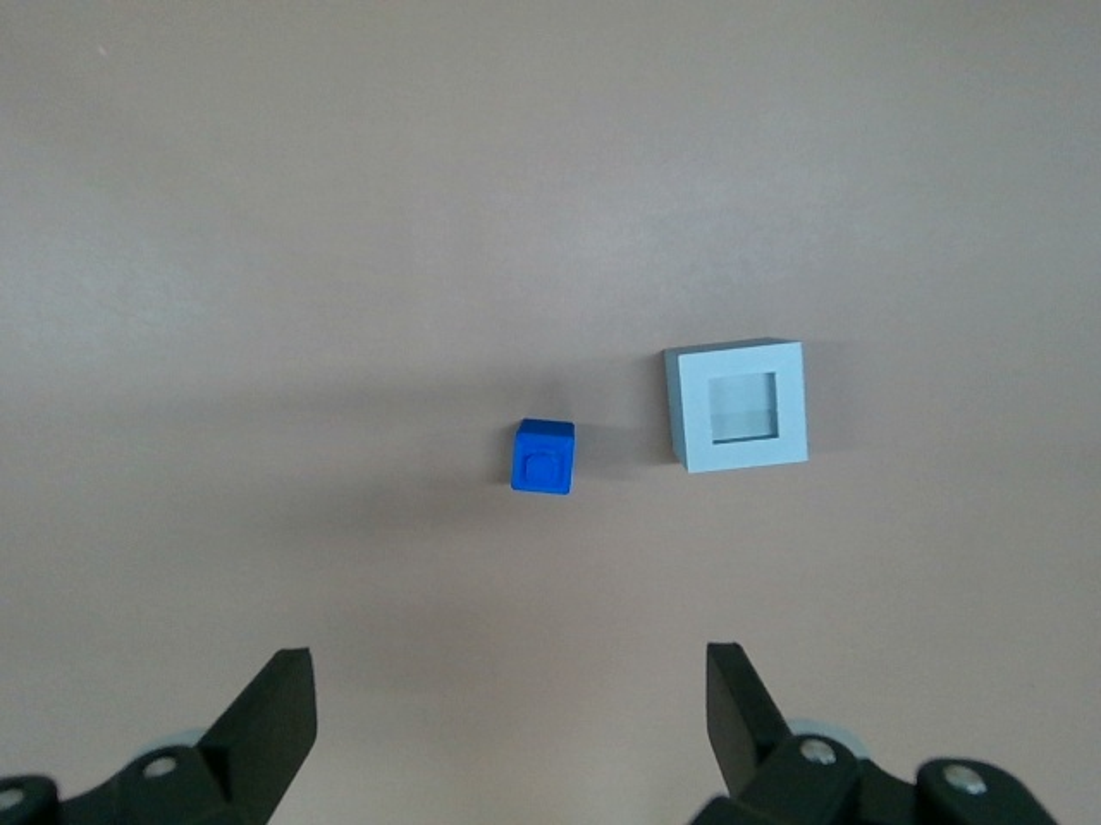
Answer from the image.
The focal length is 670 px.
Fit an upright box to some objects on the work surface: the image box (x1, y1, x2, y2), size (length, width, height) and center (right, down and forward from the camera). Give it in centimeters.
blue cube: [511, 419, 576, 495], [4.8, 4.6, 6.6], [-0.4, 3.4, 53.9] cm

